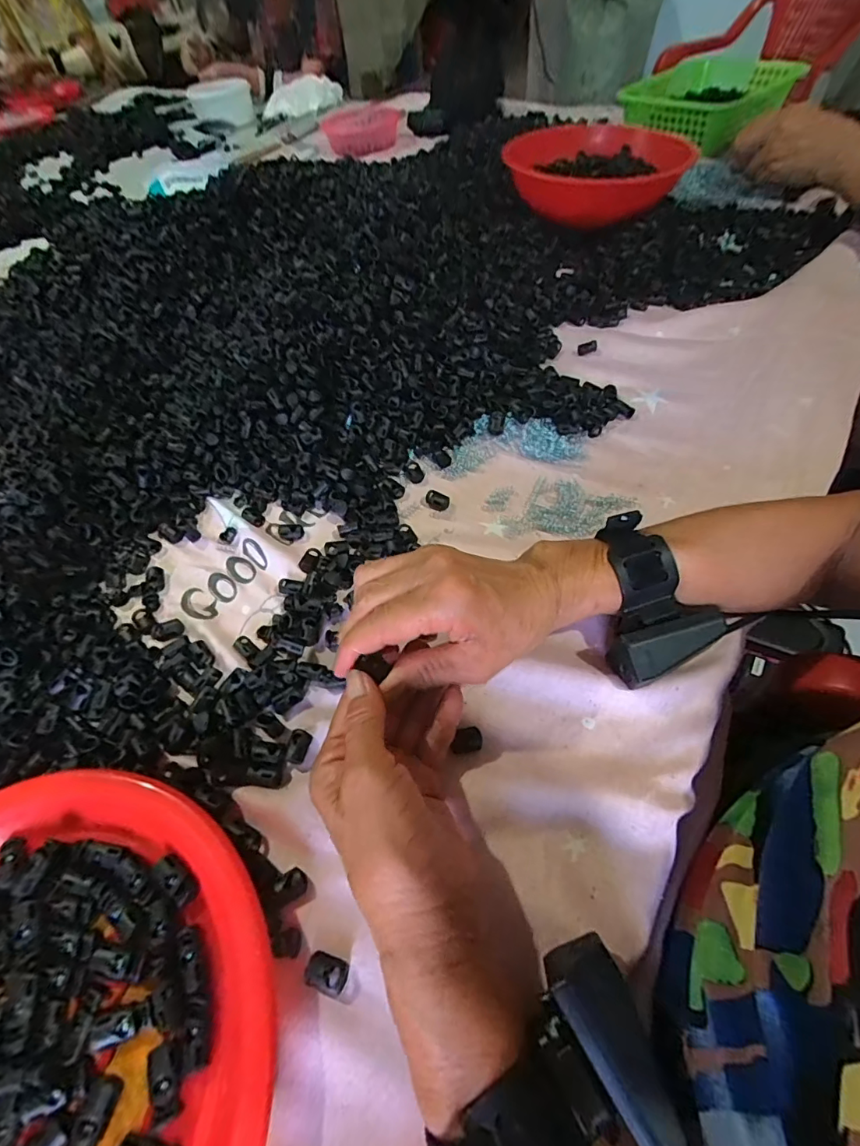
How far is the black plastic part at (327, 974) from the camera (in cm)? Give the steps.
Endpoints: (305, 967), (347, 982)
Actual span ≈ 2.2 cm
Span in the image = √((347 − 305)² + (982 − 967)²) = 45 px
Focal length ≈ 480 px
Distance = focal length × actual span ÷ span in the image = 480 × 2.2 ÷ 45 = 23.5 cm
